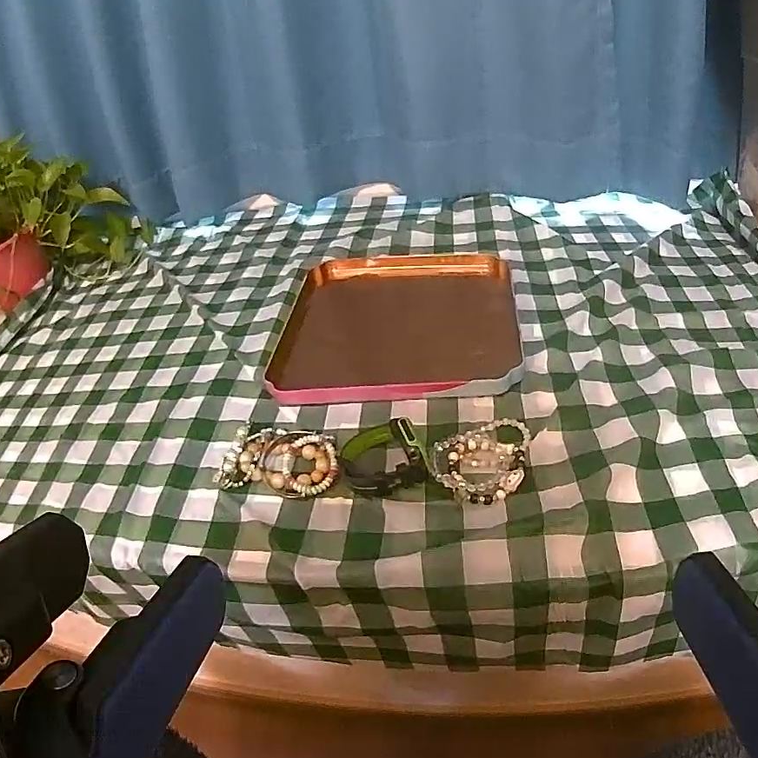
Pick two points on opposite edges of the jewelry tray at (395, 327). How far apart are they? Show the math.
Real size ≈ 25.9 cm
Opposite edges: (280, 334), (516, 321)
Apparent size = √((516 - 280)² + (334 - 321)²) = 236 px
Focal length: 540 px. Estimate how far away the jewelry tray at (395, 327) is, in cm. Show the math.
Depth = focal length · real size / apparent size = 540 · 25.9 / 236 = 59.3 cm
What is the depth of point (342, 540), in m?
0.379
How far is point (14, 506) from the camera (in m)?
0.403
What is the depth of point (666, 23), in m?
0.555
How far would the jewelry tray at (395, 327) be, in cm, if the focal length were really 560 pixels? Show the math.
Depth = focal length · real size / apparent size = 560 · 25.9 / 236 = 61.5 cm
